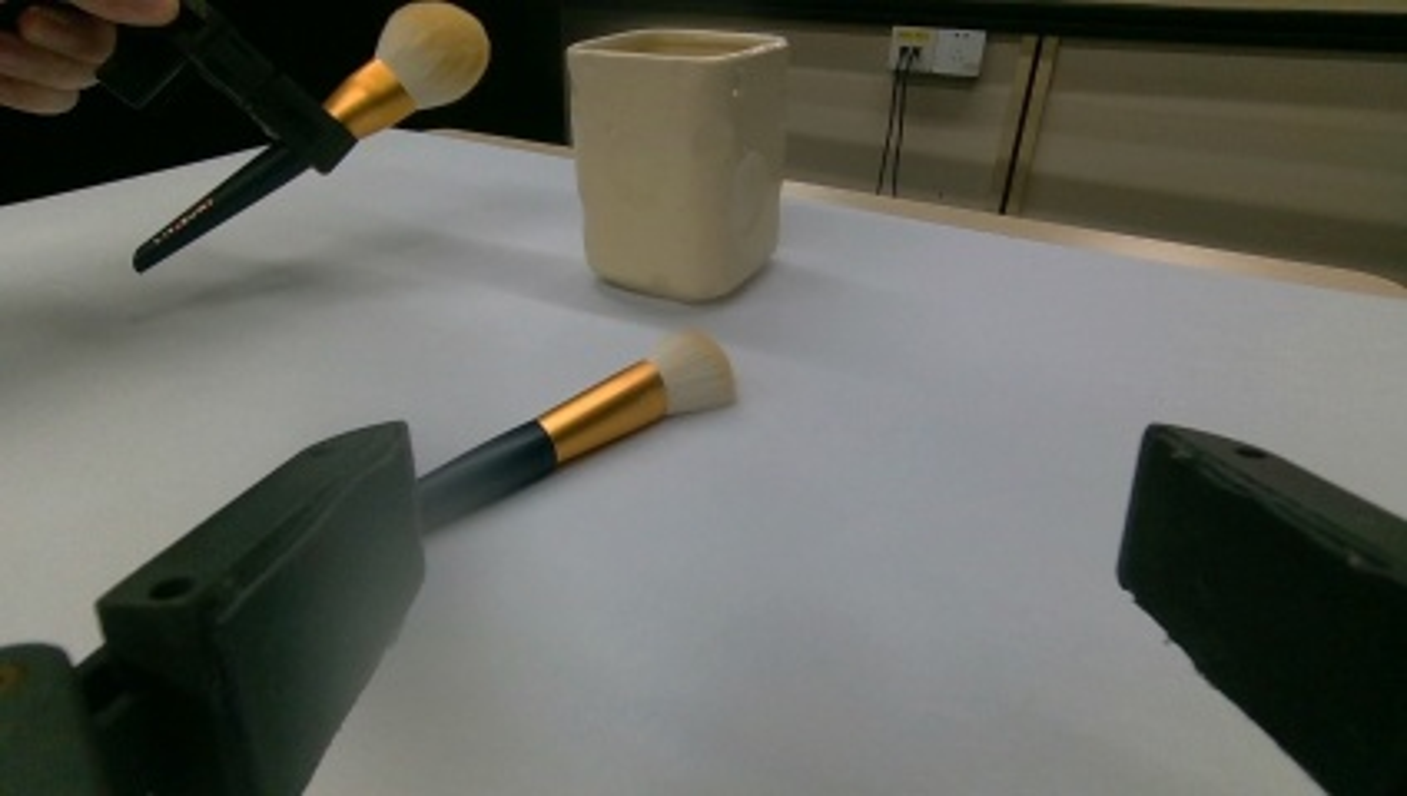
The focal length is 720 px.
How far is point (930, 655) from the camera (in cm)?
17.7
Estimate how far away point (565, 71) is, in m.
1.435
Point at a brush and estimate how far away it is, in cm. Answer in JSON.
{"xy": [675, 383], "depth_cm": 25.5}
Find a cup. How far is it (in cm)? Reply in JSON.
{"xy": [675, 91], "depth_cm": 28.5}
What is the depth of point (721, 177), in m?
0.305
